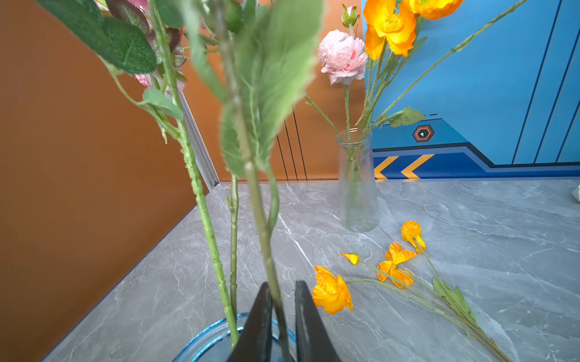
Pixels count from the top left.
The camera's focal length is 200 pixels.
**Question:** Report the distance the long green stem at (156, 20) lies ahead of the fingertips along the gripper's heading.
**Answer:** ~90 millimetres

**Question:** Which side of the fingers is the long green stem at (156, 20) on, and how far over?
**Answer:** Left 75 millimetres

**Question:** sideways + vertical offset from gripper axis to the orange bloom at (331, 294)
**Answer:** Right 63 millimetres, down 155 millimetres

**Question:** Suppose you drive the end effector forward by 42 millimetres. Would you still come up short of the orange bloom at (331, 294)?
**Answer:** Yes

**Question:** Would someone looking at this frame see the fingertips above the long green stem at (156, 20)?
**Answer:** No

